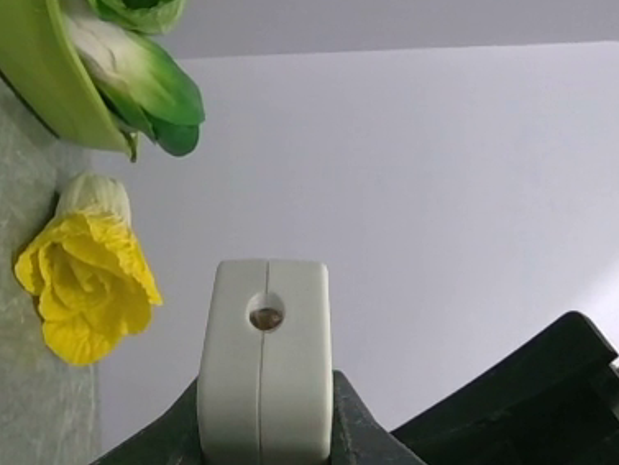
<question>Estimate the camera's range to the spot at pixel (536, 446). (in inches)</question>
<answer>8.8 in from the camera.</answer>
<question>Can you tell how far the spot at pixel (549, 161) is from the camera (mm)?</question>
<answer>About 982 mm from the camera.</answer>
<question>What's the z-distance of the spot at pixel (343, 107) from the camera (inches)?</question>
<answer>Roughly 38.4 in.</answer>
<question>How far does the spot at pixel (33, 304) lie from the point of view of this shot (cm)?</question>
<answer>Estimated at 58.5 cm.</answer>
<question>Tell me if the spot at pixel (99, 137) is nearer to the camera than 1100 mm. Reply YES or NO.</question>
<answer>YES</answer>
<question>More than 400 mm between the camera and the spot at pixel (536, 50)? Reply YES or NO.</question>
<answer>YES</answer>
